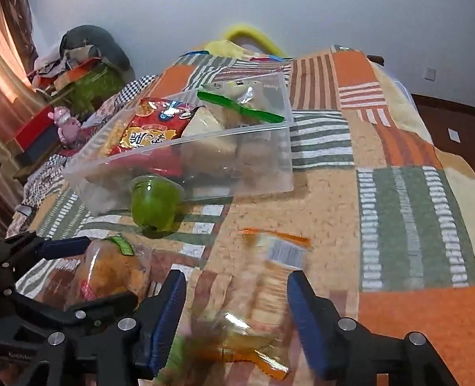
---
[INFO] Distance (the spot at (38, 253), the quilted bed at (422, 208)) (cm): 34
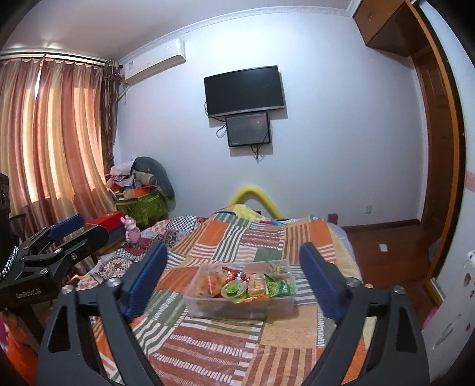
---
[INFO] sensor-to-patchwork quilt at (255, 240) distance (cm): 82
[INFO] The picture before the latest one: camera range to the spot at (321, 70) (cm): 57
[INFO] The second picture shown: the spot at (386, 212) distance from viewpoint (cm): 149
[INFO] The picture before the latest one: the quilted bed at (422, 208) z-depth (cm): 17
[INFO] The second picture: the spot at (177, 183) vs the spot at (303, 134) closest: spot at (303, 134)
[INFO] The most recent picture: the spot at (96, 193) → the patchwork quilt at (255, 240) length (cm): 180
